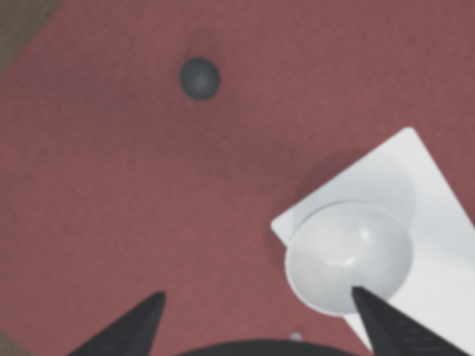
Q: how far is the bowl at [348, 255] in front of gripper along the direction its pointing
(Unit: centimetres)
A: 34.3 centimetres ahead.
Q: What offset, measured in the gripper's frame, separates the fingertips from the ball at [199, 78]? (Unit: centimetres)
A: 7.0 centimetres left, 10.3 centimetres up and 30.1 centimetres forward.
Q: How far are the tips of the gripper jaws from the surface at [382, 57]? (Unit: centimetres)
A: About 42.0 centimetres from the surface at [382, 57].
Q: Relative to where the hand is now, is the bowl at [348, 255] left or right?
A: Right, no doubt.
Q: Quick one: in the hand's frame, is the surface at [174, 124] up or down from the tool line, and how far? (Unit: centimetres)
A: That's 4.0 centimetres up, gripper frame.
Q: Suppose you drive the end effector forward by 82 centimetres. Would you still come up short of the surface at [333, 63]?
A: No.
